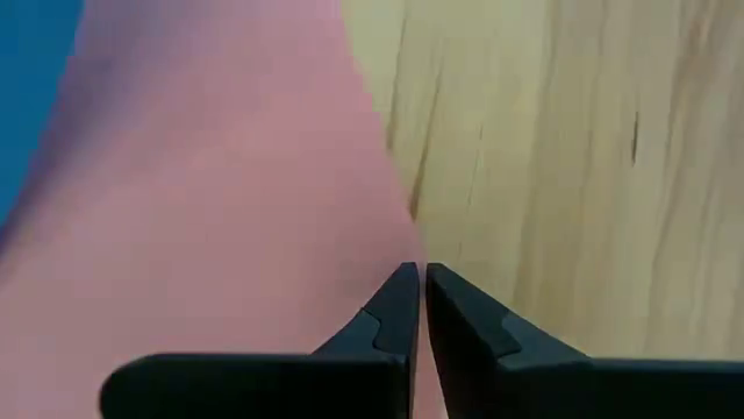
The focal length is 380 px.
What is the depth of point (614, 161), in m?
0.117
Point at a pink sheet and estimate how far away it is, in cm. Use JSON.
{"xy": [210, 234], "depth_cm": 10.7}
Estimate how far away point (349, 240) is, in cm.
11.0
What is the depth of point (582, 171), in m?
0.116
